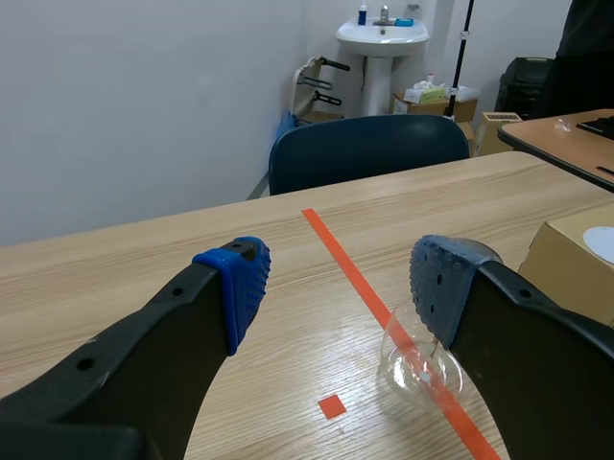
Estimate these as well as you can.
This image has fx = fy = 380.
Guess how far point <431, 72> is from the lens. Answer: Somewhere near 238.9 centimetres.
